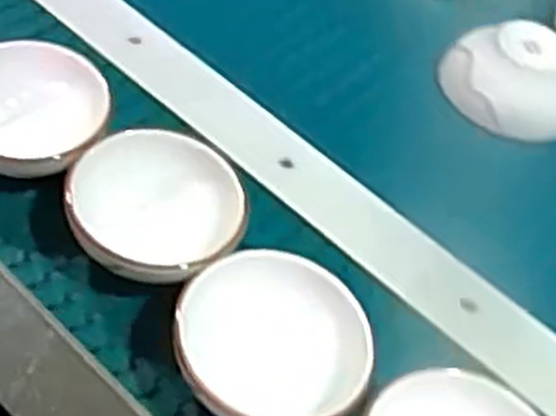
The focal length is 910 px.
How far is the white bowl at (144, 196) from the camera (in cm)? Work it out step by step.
Opposite edges: (63, 205), (248, 206)
Real size ≈ 11.6 cm
Size in pixels = √((248 - 63)² + (206 - 205)²) = 185 px
Distance = focal length · real size / size in pixels = 910 · 11.6 / 185 = 57.1 cm
